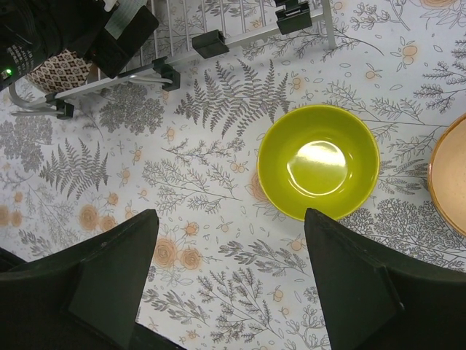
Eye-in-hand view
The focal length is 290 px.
> After a 10 inches push forward along its pointing axis, is the end effector still shy of the lime-green bowl at pixel <319, 160>?
nope
> How far to the side of the end effector does the dish rack at pixel <186, 32> lie?
left 2.5 inches
> How far in front of the end effector tip, along its axis, is the dish rack at pixel <186, 32>?
~12.6 inches
> Which way is the lime-green bowl at pixel <319, 160> from the gripper, left or right?
right
> Give the horizontal offset in the image from the fingertips to the tan plate at pixel <447, 165>.
right 7.8 inches
> What's the forward offset of the tan plate at pixel <447, 165> from the fingertips along the tool axis?
~3.8 inches
